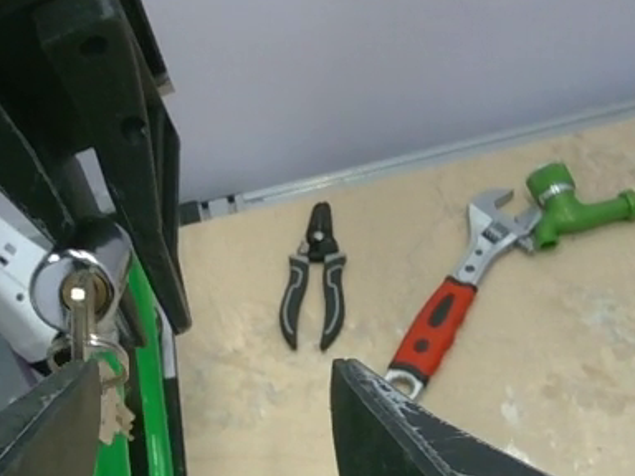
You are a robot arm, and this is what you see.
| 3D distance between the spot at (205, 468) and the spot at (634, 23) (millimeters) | 618 |
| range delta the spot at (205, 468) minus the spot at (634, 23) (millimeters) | -221 |
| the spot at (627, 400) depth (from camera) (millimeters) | 569 |
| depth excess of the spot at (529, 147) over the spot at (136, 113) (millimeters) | 563 |
